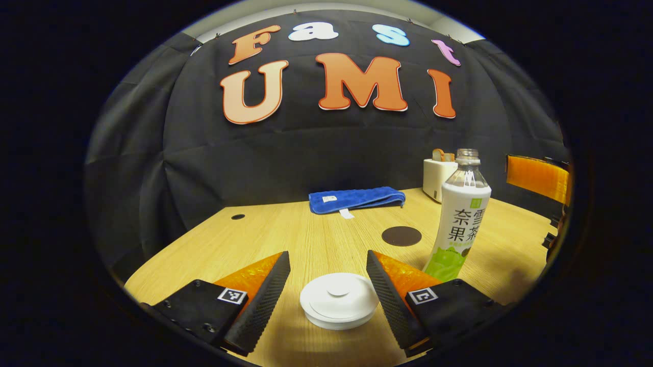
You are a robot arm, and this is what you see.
Input: How far does the camera sit from the wooden table at (x=266, y=239)?
Output: 0.399 m
Input: How far apart are the wooden table at (x=266, y=239) and the folded blue towel at (x=357, y=198) in real space, point to point?
Output: 0.363 m
Input: The folded blue towel at (x=357, y=198) vs pixel (x=397, y=270), which is nearer the lens?
Output: Pixel (x=397, y=270)
Input: Report the depth value at pixel (x=264, y=282).
Output: 0.086 m
Input: What distance is pixel (x=406, y=218) from the camera at?
Output: 0.438 m
